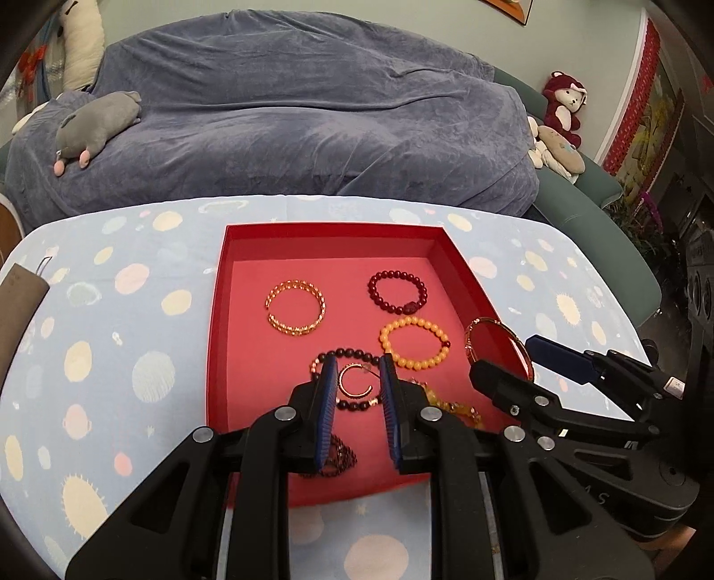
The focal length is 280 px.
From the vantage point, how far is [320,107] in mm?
921

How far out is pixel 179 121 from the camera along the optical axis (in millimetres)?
727

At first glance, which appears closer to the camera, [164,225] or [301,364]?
[301,364]

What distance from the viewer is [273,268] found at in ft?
0.921

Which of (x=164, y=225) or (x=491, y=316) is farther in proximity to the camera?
(x=164, y=225)

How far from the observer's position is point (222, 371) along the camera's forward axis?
0.612ft

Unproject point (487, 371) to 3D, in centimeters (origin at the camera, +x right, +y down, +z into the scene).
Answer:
(6.7, 4.2, 12.7)

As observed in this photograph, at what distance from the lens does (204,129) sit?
66.5 centimetres

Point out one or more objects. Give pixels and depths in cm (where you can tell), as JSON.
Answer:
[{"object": "gold cuff", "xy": [295, 307], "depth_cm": 25.5}, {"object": "orange bead bracelet", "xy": [414, 343]}, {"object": "red tray", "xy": [214, 339], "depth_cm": 17.3}, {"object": "dark red bead bracelet", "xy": [397, 292]}, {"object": "blue-grey covered sofa", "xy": [290, 125], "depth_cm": 73.2}, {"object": "small gold hoop earring", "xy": [354, 384]}]

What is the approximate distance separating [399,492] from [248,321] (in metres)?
0.192

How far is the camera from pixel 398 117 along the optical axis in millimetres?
990

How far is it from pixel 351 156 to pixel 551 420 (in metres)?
0.814

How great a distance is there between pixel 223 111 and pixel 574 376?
120.7cm

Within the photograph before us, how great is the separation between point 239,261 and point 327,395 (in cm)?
23.2

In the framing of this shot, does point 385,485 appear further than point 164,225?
No

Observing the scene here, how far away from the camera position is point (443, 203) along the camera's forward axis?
918mm

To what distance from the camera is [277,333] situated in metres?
0.233

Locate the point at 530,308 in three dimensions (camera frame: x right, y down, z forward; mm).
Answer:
(239, 25, 327)
